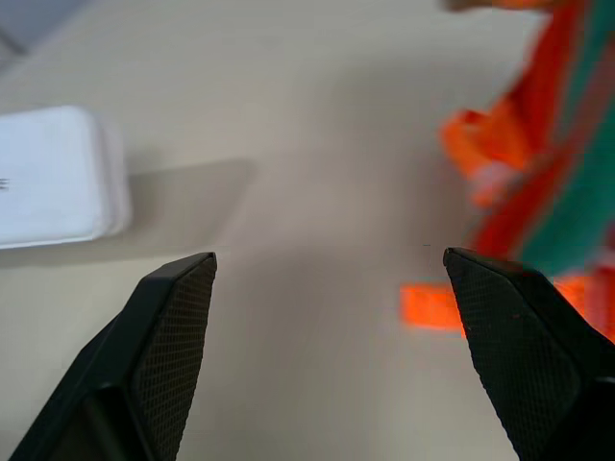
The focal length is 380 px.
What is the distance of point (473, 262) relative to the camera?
8.7cm

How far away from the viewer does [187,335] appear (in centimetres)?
7.9

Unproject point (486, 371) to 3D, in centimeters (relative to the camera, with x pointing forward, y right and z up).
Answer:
(8.0, 3.9, -3.0)

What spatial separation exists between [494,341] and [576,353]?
0.066 ft

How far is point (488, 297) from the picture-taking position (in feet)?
0.26

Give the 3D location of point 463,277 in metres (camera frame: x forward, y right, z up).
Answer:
(0.093, 0.040, -0.012)

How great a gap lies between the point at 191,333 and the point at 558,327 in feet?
0.23

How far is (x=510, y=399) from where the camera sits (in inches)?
2.80

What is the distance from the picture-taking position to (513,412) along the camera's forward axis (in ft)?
0.23

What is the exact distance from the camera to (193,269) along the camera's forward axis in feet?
0.28

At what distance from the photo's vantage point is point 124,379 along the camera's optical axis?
0.06 metres

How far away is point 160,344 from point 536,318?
0.06m

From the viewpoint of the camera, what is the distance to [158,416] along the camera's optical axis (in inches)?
2.49

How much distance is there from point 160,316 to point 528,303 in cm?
6.5

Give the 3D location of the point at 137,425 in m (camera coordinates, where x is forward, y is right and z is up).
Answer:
(0.058, -0.025, -0.030)

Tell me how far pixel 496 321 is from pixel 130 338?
0.07 meters

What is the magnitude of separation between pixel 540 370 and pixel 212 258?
0.08 m

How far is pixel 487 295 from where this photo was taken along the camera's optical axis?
8.0 cm
